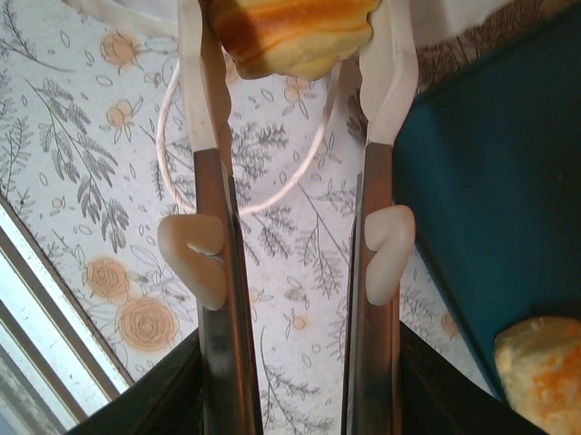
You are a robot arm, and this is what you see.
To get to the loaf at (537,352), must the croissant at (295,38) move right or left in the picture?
right
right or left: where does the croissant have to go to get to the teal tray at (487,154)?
right
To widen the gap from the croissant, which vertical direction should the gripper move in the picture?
down
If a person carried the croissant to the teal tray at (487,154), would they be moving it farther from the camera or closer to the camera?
farther
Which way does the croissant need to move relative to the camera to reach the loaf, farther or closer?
farther
